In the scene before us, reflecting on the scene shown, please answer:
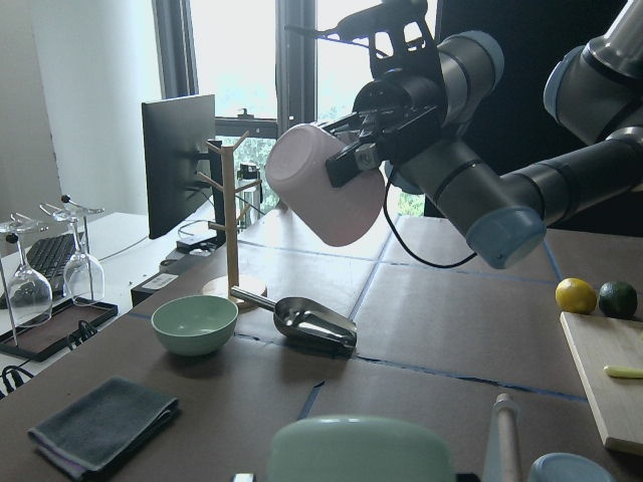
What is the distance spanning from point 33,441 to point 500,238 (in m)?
0.579

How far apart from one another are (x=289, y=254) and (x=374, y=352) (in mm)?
467

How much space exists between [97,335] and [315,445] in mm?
765

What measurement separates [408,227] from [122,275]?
0.817 meters

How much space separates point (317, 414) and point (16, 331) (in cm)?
71.4

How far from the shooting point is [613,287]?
34.25 inches

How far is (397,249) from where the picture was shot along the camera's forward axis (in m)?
1.210

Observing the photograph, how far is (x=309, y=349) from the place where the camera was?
760mm

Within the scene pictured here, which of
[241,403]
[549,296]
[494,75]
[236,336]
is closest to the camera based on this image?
[494,75]

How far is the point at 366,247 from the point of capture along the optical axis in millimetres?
1223

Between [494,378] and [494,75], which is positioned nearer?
[494,75]

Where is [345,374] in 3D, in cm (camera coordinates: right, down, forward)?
(3.5, 19.5, 70.1)

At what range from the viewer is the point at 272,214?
1504mm

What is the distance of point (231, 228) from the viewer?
0.902 metres

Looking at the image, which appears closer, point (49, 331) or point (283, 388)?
point (283, 388)

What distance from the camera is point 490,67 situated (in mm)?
491

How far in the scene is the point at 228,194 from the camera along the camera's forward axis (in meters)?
0.884

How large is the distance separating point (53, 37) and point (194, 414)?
7.652ft

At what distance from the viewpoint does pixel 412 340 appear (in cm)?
79.4

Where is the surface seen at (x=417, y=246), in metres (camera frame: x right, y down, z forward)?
(0.253, 0.007, 1.240)

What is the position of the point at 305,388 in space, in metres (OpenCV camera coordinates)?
(-0.023, 0.206, 0.668)

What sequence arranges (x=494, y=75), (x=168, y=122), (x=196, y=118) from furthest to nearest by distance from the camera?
1. (x=196, y=118)
2. (x=168, y=122)
3. (x=494, y=75)

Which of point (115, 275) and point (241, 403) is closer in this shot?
point (241, 403)
